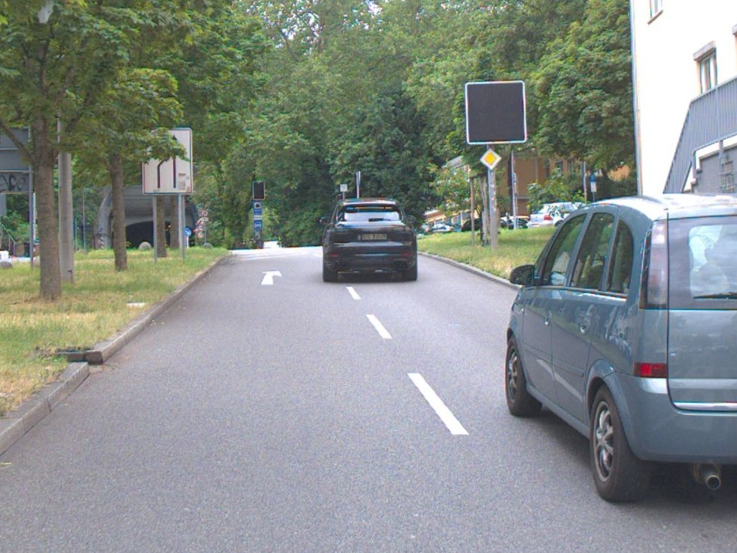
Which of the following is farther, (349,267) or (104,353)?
(349,267)

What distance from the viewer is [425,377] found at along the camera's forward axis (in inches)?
434

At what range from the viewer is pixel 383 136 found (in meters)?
68.6

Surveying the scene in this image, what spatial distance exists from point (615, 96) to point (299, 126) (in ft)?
153

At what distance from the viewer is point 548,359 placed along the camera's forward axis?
26.5 ft

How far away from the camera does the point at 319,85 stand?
68.4 m

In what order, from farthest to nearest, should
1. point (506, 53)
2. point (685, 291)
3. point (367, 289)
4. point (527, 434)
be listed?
point (506, 53) → point (367, 289) → point (527, 434) → point (685, 291)

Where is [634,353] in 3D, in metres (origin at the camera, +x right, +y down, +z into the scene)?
(1.33, 0.36, 6.00)

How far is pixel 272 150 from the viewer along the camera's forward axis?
2711 inches

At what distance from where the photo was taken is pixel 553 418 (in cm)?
837

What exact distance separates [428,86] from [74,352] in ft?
181

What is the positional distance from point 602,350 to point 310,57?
212 ft

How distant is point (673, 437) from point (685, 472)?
166 millimetres

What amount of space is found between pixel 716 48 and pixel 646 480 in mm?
18548

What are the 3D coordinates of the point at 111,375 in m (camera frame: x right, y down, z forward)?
(-2.37, 0.87, 10.98)

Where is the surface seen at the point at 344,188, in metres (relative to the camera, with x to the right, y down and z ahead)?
(-1.39, -4.98, 69.97)

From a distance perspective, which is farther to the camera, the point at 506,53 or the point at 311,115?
the point at 311,115

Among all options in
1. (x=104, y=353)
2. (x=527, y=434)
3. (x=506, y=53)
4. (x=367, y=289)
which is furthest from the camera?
(x=506, y=53)

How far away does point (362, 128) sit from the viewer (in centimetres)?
7035

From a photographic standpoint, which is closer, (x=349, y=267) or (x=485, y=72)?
(x=349, y=267)

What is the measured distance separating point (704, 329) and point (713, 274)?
49cm

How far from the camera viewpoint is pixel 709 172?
19641 mm

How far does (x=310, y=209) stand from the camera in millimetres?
74223
